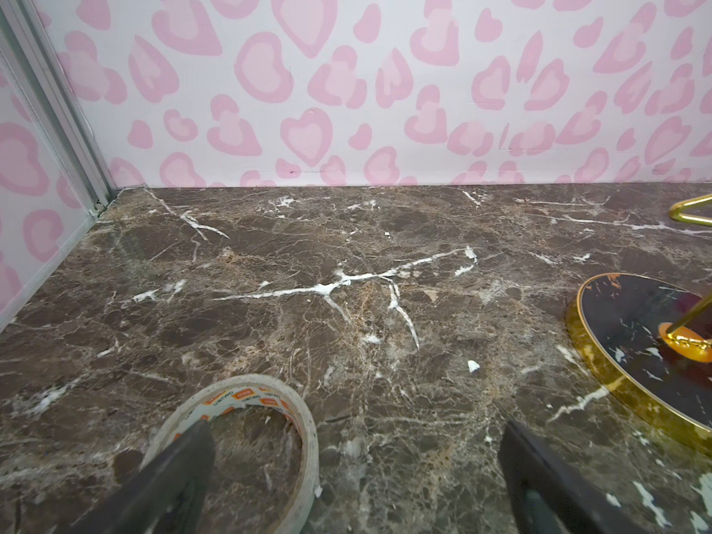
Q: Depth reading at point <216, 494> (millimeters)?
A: 168
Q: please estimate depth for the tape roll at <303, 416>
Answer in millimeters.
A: 178
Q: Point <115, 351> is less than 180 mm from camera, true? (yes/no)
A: No
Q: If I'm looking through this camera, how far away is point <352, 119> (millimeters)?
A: 424
